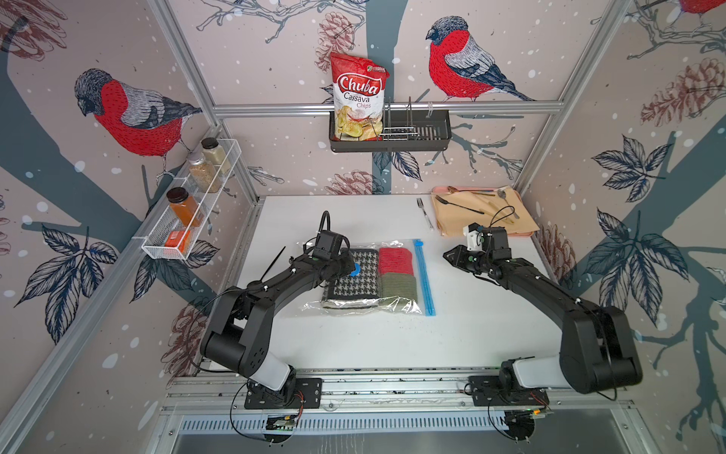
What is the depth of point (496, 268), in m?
0.661
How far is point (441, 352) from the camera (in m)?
0.836
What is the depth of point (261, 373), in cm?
53.6
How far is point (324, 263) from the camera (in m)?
0.678
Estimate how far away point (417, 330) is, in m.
0.861
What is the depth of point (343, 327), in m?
0.869
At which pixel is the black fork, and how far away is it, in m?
(476, 211), 1.174 m
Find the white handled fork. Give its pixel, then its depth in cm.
(430, 226), 111.4 cm
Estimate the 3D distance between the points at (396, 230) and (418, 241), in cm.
10.0
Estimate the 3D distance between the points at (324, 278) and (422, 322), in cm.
38.2
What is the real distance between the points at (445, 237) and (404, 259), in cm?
20.1
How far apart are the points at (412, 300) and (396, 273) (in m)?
0.109
